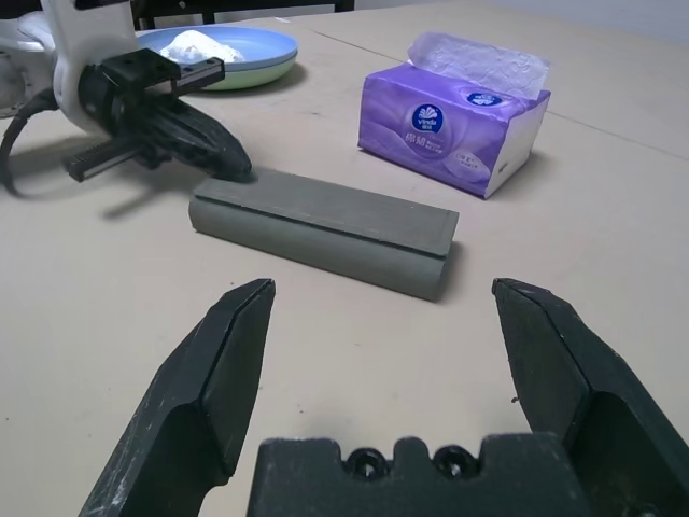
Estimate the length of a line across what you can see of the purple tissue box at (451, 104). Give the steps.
Real span ≈ 10.4 cm
Edges: (425, 174), (476, 42)
Apparent span = sqrt((476 - 425)^2 + (174 - 42)^2) = 142 px
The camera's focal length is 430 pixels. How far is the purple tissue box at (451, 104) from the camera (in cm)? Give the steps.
Depth = focal length * real span / apparent span = 430 * 10.4 / 142 = 31.5 cm
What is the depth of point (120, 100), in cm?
25.4
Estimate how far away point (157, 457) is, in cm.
7.0
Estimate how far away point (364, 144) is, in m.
0.36
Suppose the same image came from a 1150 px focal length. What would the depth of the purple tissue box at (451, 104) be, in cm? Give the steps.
Depth = focal length * real span / apparent span = 1150 * 10.4 / 142 = 84.2 cm
